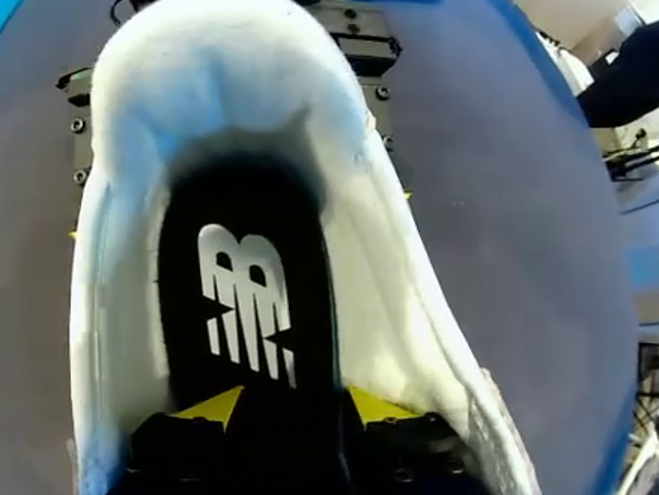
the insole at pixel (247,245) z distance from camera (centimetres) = 10.7
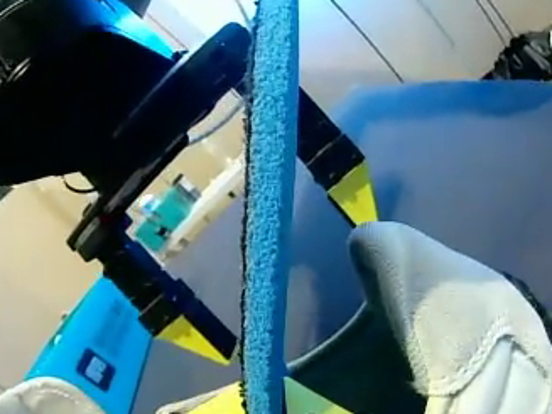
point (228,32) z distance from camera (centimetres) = 12.7
